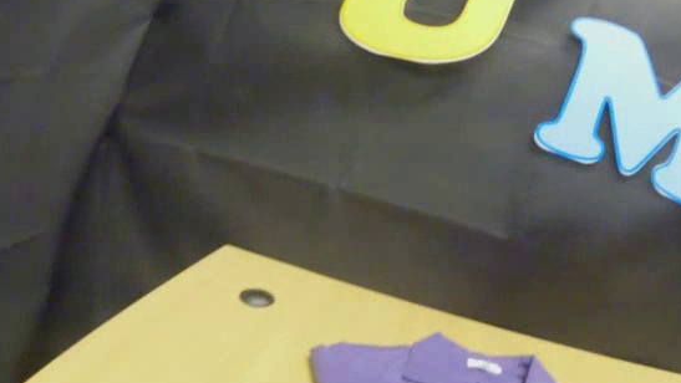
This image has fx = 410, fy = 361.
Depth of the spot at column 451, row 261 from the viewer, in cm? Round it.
70cm
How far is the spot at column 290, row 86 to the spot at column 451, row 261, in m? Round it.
0.50m
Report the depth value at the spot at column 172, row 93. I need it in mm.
878mm
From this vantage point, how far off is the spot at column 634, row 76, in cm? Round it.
54cm
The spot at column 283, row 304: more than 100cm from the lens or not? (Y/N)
N
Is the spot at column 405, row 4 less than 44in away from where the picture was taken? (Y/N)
Y
